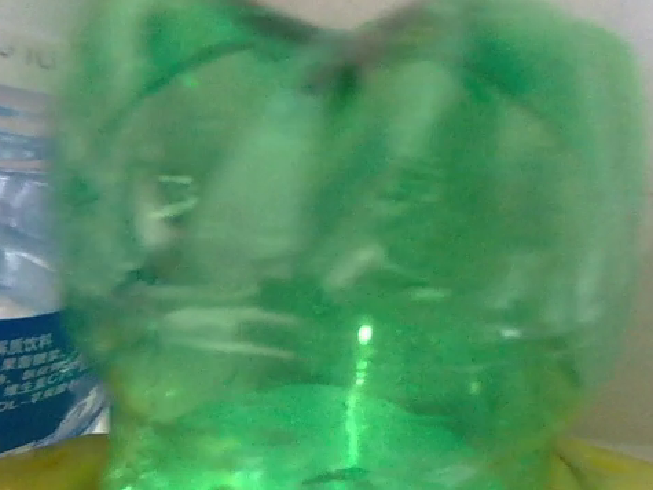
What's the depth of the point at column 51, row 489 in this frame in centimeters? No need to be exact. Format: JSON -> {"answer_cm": 7}
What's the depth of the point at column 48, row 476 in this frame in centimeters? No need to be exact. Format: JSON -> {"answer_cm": 7}
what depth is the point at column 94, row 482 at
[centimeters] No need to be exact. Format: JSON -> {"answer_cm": 8}
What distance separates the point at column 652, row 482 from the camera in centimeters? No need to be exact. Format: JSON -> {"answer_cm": 7}
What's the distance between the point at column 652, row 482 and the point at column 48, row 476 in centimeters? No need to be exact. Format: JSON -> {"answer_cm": 8}
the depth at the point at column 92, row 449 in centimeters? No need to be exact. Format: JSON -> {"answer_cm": 8}
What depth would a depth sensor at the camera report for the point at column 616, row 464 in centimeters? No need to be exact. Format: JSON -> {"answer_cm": 8}
